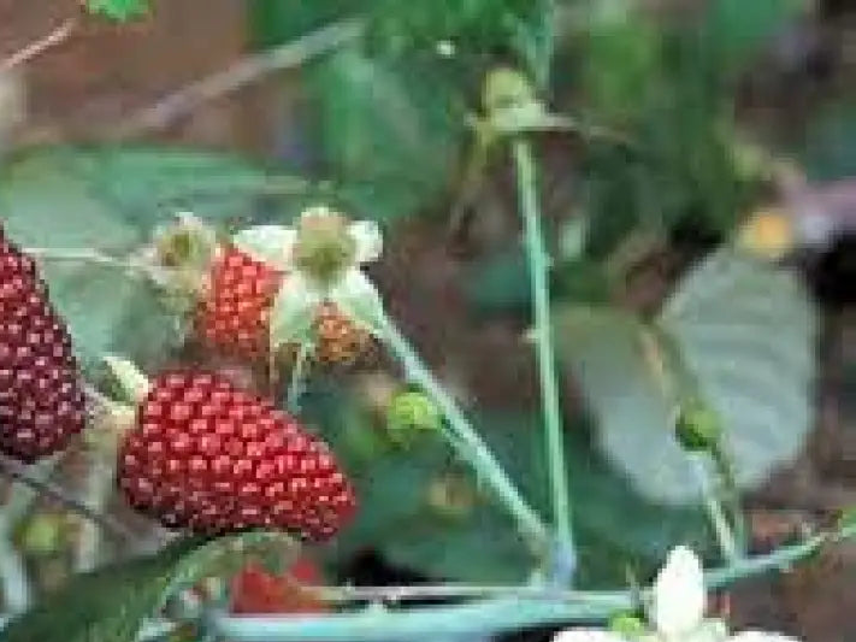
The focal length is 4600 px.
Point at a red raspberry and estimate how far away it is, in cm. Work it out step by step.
Pixel: (228, 463)
Edge pixels: (131, 429), (353, 506)
Span in pixels = sqrt((353 - 131)^2 + (506 - 429)^2) = 235 px
Physical span ≈ 3.1 cm
Depth = focal length * physical span / span in pixels = 4600 * 3.1 / 235 = 60.7 cm
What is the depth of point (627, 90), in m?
0.816
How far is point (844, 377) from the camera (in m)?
0.806
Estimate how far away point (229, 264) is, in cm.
61.5
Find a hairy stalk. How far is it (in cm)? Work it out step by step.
Pixel: (545, 361)
Edge pixels: (520, 137), (567, 582)
Span in pixels = sqrt((567 - 520)^2 + (582 - 137)^2) = 447 px
Physical span ≈ 6.2 cm
Depth = focal length * physical span / span in pixels = 4600 * 6.2 / 447 = 63.8 cm
